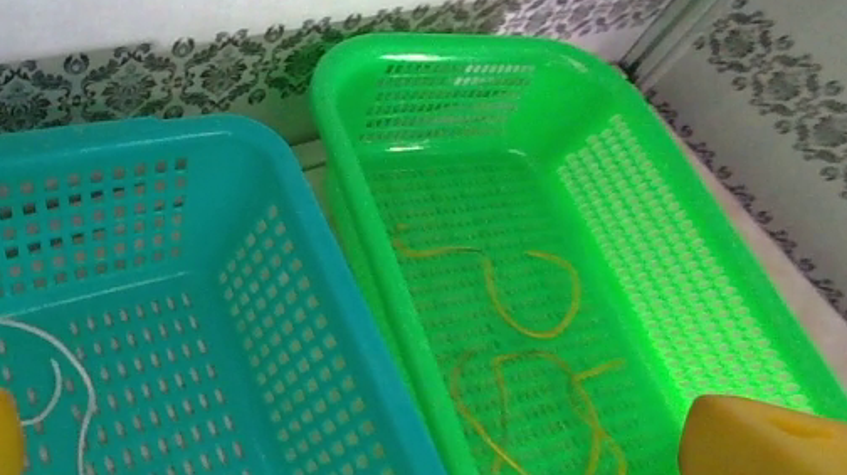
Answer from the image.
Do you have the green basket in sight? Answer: yes
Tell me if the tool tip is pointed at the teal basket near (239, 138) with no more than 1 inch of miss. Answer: no
